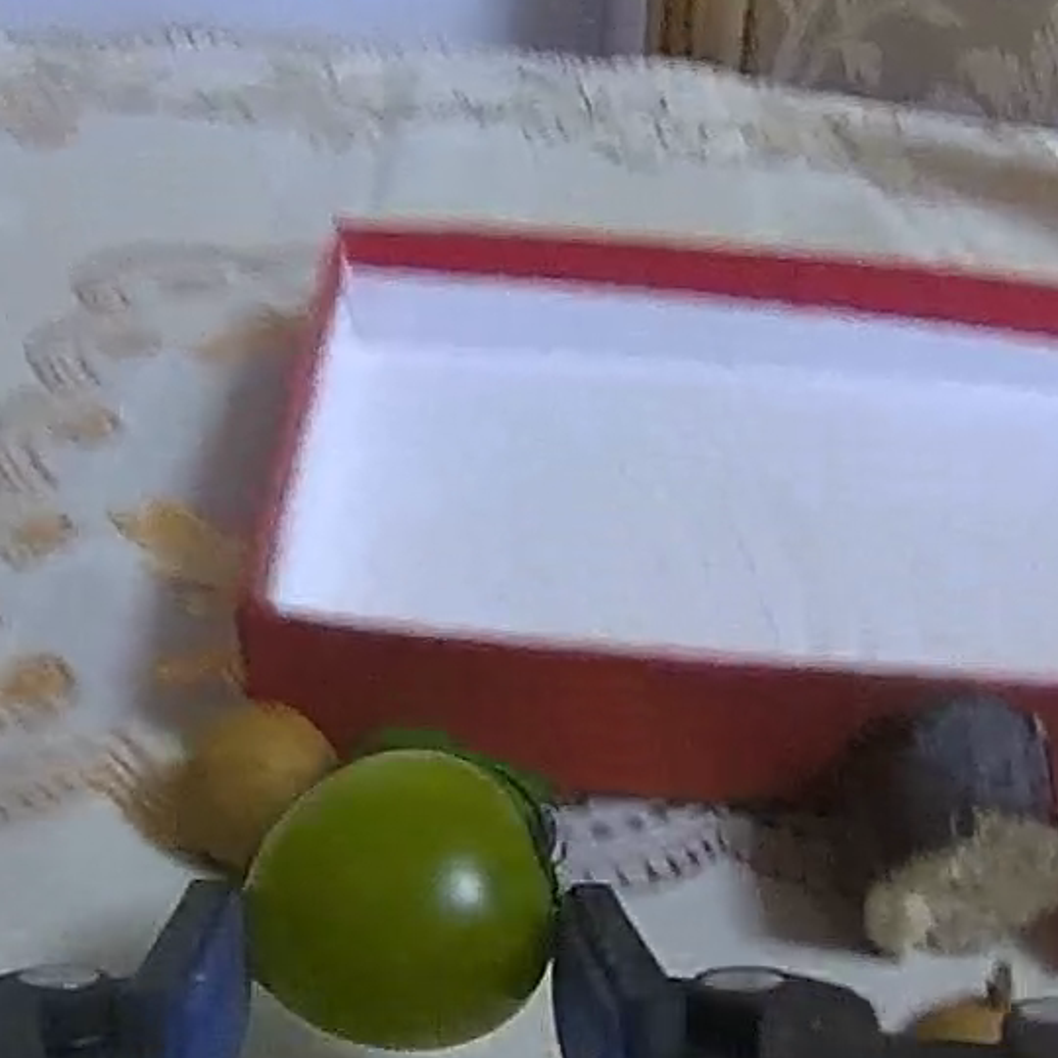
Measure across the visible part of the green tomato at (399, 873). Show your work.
Real size ~ 3.1 cm
Edges: (399, 751), (399, 1049)
Size in pixels = 1049 - 751 = 298 px
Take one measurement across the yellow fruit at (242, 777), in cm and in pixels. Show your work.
Real size ~ 2.8 cm
Edges: (185, 844), (299, 713)
Size in pixels = sqrt((299 - 185)**2 + (844 - 713)**2) = 174 px
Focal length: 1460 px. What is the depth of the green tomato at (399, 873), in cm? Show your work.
Depth = focal length * real size / size in pixels = 1460 * 3.1 / 298 = 15.2 cm
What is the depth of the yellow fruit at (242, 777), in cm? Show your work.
Depth = focal length * real size / size in pixels = 1460 * 2.8 / 174 = 23.5 cm
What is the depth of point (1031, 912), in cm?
21.5
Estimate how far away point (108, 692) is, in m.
0.265
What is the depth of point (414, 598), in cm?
29.7
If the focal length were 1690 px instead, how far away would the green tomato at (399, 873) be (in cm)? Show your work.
Depth = focal length * real size / size in pixels = 1690 * 3.1 / 298 = 17.6 cm
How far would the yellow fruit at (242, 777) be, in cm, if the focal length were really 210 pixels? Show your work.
Depth = focal length * real size / size in pixels = 210 * 2.8 / 174 = 3.4 cm
